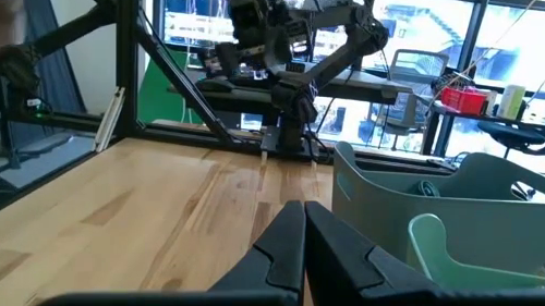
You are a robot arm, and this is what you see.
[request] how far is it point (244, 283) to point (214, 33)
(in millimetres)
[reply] Around 3511 mm.
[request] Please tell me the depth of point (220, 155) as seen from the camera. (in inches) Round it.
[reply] Roughly 29 in from the viewpoint.
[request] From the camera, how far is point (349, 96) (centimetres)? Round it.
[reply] Estimated at 117 cm.
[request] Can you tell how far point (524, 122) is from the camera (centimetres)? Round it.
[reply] I'd say 223 cm.
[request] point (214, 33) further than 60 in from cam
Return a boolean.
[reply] true
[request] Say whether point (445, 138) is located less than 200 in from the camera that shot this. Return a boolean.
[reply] true
